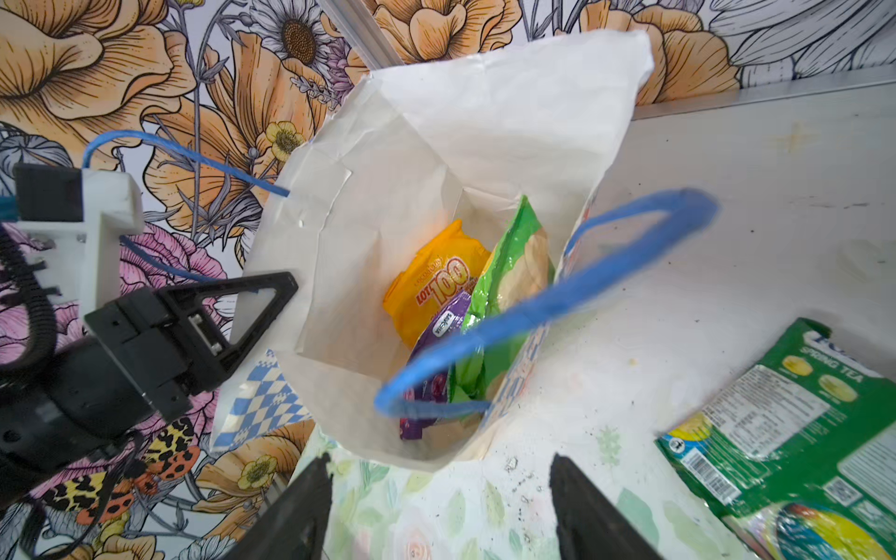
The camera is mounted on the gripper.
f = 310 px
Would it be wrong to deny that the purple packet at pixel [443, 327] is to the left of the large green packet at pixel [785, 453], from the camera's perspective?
yes

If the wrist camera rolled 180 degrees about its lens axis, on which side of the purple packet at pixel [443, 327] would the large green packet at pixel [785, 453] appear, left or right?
left

